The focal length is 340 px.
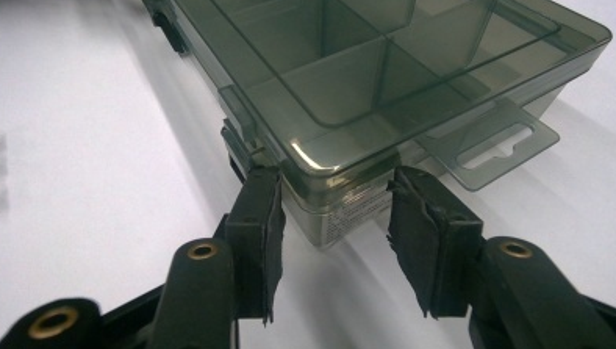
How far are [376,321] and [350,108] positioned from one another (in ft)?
0.235

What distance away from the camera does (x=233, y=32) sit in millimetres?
116

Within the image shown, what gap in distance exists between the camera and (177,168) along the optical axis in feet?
0.495

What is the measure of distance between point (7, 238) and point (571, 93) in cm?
27.0

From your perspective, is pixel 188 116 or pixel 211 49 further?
pixel 188 116

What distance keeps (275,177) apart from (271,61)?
3.8 centimetres

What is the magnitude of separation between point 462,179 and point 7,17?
0.298 meters

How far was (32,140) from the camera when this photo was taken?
0.162 meters

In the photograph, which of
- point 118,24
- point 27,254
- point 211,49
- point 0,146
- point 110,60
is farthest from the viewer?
point 118,24

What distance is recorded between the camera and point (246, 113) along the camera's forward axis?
0.308 feet

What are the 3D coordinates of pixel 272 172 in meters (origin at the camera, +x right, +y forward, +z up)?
(-0.009, 0.089, 0.000)

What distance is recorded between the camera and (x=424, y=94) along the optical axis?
95mm

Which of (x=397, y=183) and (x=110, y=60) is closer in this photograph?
(x=397, y=183)

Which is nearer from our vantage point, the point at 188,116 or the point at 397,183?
the point at 397,183

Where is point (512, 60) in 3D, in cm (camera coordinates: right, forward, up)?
(6.3, 10.4, 3.5)

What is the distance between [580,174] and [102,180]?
0.689ft

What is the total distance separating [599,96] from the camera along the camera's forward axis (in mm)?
176

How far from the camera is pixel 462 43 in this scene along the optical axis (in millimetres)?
122

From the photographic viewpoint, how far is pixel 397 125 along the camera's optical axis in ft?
0.286

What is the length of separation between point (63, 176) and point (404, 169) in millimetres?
147

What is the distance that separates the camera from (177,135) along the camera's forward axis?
0.162 meters

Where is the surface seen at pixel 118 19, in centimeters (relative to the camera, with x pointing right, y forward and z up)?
(-12.6, 22.3, 10.3)

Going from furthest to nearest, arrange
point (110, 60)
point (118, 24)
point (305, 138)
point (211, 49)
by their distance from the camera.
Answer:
point (118, 24) → point (110, 60) → point (211, 49) → point (305, 138)
